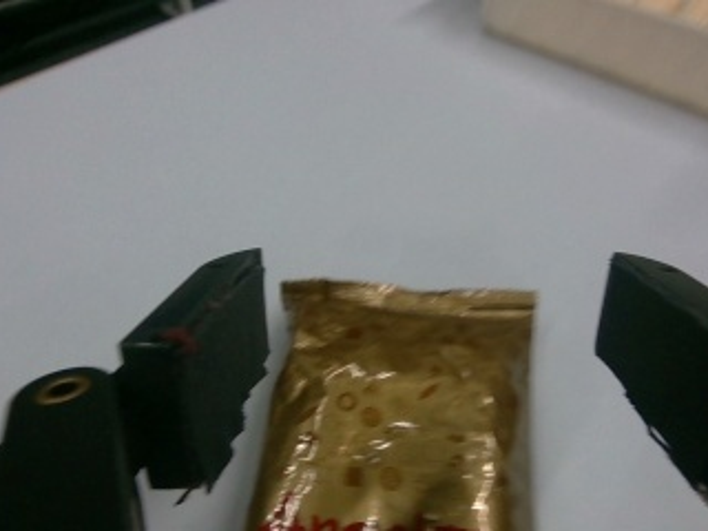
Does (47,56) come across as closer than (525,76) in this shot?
No

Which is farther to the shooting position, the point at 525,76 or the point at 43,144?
the point at 525,76

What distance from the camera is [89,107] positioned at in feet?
0.963

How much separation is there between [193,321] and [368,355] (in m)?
0.092

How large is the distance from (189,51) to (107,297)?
0.669ft

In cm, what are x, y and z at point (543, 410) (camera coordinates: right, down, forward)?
(7.0, 5.3, 17.1)

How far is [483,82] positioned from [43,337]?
0.278 metres

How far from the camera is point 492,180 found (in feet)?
0.817

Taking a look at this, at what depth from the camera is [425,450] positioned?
0.136m

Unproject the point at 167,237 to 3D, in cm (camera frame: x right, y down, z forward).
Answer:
(-8.5, -1.3, 22.7)

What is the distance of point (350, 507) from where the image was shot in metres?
0.127

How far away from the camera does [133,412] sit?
7.0 cm

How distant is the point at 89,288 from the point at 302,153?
122 millimetres

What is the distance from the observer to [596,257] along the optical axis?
215 millimetres

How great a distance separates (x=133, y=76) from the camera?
1.032 feet

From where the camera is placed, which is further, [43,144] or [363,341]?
[43,144]

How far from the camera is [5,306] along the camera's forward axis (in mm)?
205
